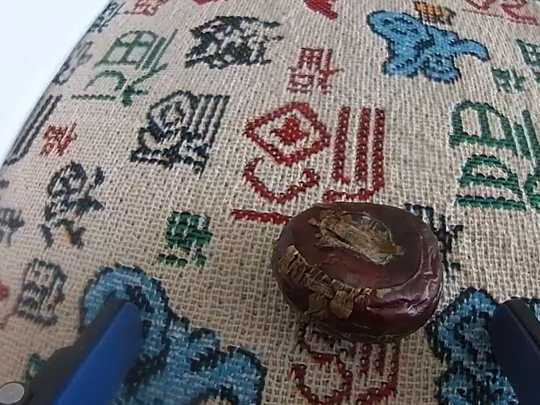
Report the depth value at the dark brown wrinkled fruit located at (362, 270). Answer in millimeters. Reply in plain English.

From the lens, the dark brown wrinkled fruit located at (362, 270) is about 93 millimeters away.

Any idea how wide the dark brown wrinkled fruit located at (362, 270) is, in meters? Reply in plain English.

The dark brown wrinkled fruit located at (362, 270) is approximately 0.041 meters in width.

